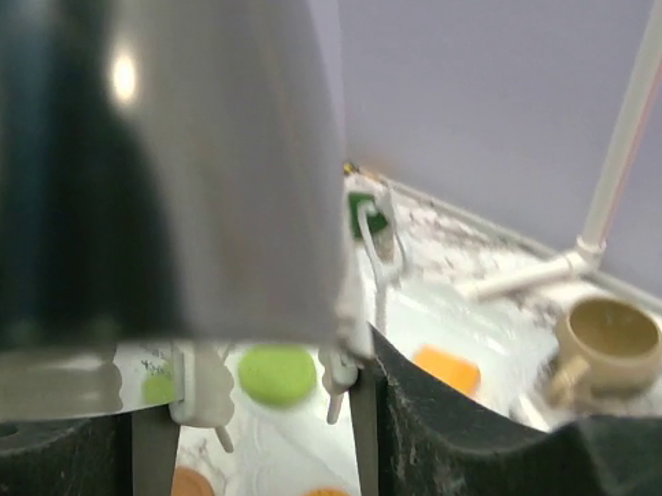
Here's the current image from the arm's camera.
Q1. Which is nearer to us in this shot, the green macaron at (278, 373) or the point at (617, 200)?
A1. The green macaron at (278, 373).

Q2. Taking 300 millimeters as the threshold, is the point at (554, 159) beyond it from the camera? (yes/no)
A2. Yes.

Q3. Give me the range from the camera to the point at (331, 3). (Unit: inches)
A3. 32.0 inches.

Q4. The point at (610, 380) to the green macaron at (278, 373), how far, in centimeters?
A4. 36.5 centimeters.

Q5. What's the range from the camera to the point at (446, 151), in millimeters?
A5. 815 millimeters.

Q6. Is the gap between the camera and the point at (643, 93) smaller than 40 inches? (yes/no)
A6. Yes.

